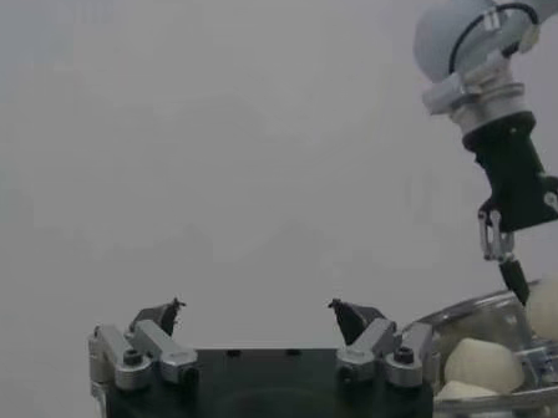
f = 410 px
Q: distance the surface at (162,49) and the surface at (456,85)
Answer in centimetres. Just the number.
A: 50.7
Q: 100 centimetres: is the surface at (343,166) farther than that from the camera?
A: no
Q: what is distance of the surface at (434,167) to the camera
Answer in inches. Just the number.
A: 30.9
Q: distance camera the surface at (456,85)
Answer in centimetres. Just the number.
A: 40.8
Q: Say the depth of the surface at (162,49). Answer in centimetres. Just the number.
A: 70.9
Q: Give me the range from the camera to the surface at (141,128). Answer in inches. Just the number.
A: 26.9
